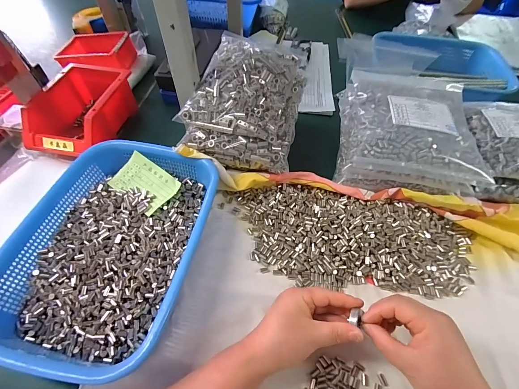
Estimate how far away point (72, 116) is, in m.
0.458
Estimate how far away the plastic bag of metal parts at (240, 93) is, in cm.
43.9
